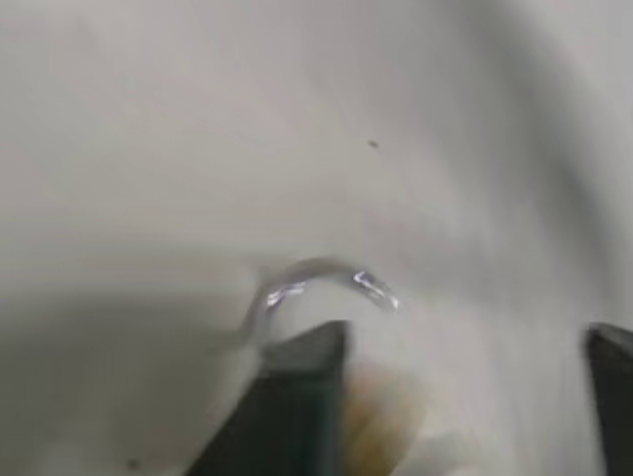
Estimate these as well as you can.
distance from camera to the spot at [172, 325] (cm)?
11.3

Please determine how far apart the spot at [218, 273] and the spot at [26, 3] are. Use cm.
4.5

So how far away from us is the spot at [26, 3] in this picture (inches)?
3.9

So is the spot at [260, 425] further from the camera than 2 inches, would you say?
yep

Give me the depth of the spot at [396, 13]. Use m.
0.190

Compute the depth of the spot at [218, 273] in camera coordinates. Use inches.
4.8

